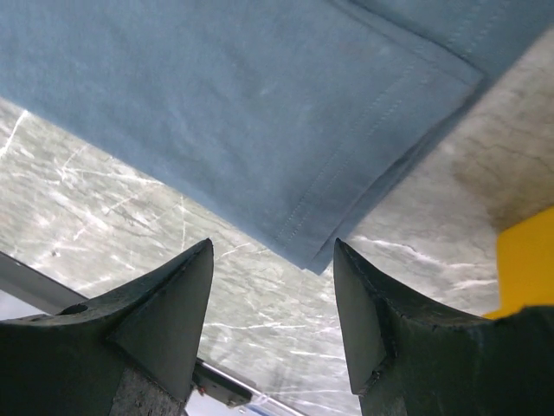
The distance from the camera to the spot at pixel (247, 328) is 31 cm.
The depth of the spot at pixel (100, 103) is 18 cm.
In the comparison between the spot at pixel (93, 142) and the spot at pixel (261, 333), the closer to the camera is the spot at pixel (93, 142).
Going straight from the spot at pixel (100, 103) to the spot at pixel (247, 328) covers 22 cm.
